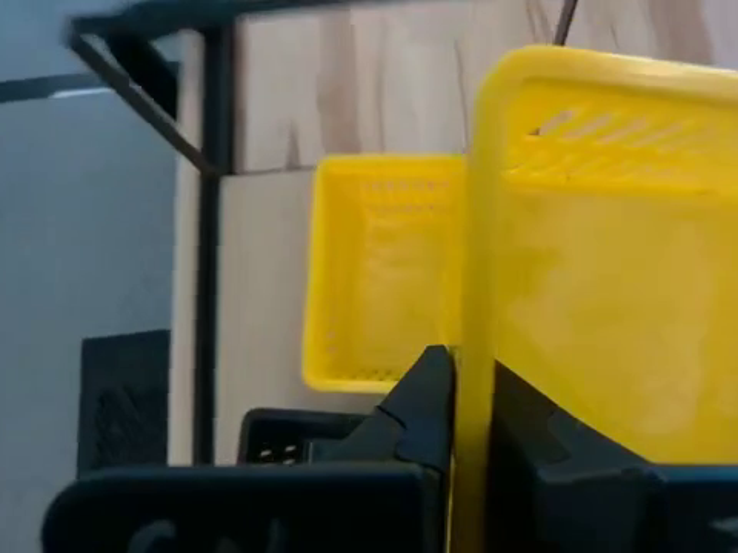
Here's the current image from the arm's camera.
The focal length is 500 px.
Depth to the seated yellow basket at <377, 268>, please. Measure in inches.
The z-distance from the camera to the seated yellow basket at <377, 268> is 11.4in.
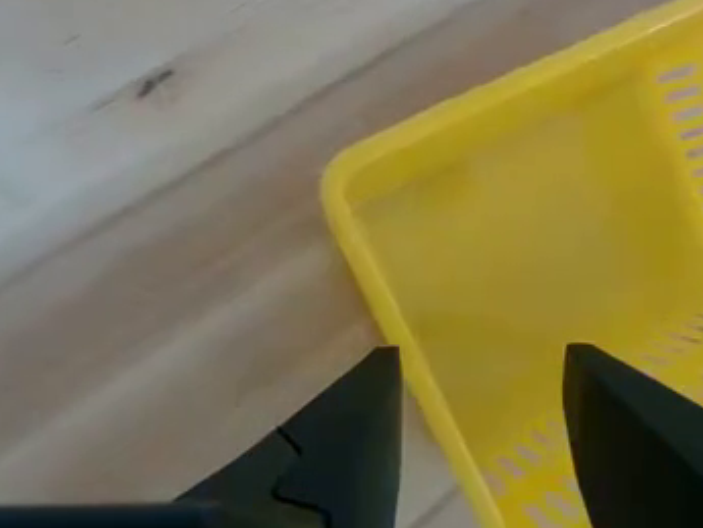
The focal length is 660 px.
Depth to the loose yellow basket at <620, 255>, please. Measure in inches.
The z-distance from the camera to the loose yellow basket at <620, 255> is 8.7in.
